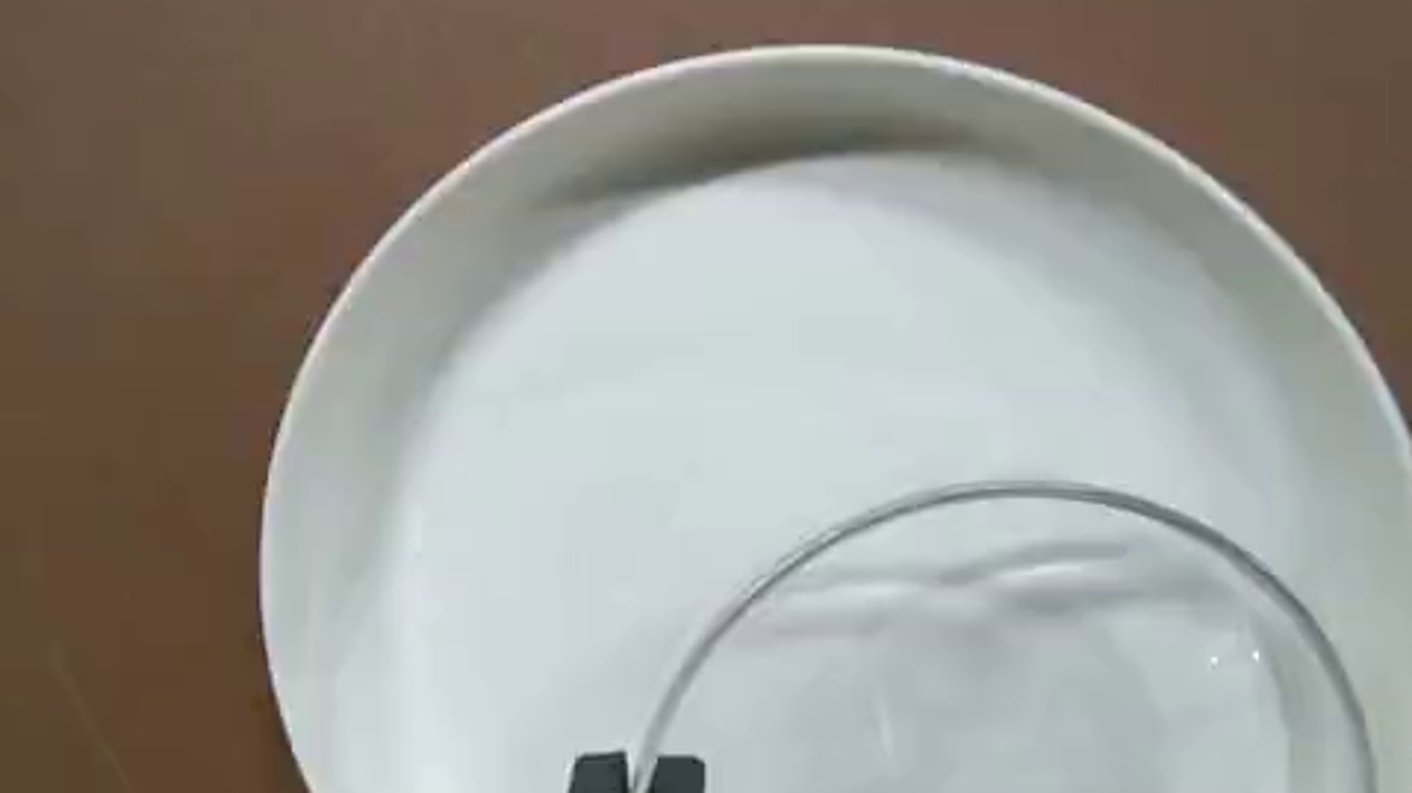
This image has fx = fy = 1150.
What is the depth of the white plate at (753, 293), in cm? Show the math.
Physical size ≈ 17.6 cm
Edge pixels: (268, 514), (1405, 428)
Size in the image = √((1405 − 268)² + (514 − 428)²) = 1140 px
Depth = focal length × physical size / size in the image = 1150 × 17.6 / 1140 = 17.8 cm
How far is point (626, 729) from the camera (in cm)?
20.6
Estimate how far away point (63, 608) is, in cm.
22.7
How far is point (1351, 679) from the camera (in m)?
0.17
